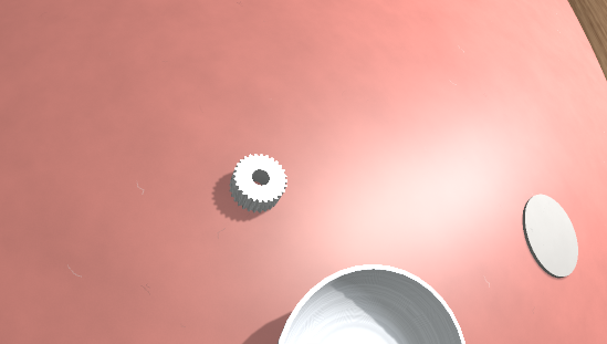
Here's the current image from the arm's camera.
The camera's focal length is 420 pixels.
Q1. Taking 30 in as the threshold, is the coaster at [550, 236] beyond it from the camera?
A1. nope

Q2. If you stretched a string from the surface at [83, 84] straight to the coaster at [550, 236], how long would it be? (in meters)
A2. Close to 0.454 m.

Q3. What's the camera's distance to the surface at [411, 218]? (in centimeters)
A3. Maybe 33.5 cm.

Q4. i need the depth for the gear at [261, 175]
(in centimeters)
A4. The camera is 29.6 cm from the gear at [261, 175].

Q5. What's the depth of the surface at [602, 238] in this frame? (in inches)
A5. The depth is 16.6 in.

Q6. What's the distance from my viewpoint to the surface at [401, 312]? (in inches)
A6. Roughly 10.8 in.

